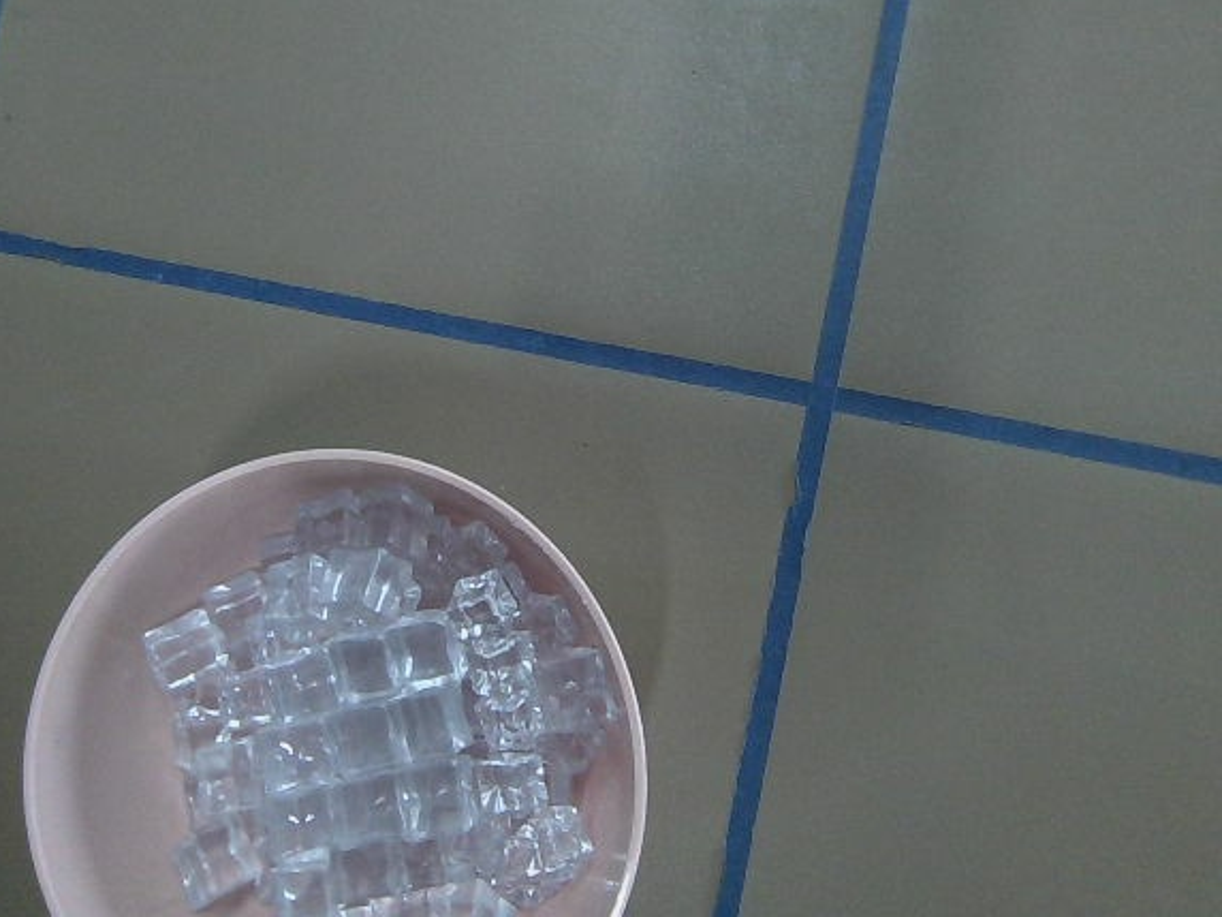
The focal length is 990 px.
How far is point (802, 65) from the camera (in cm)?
41.6
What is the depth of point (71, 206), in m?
0.45
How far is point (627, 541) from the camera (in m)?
0.40
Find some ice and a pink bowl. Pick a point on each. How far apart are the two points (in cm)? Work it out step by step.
Ice: at (218, 862), depth ≈ 35.8 cm
Pink bowl: at (103, 787), depth ≈ 34.9 cm
Gap across the image ≈ 4.9 cm
Depth gap = 35.8 - 34.9 = 0.9 cm
Straight-line distance = sqrt(gap across the image^2 + depth gap^2) = sqrt(4.9^2 + 0.9^2) = 5.0 cm
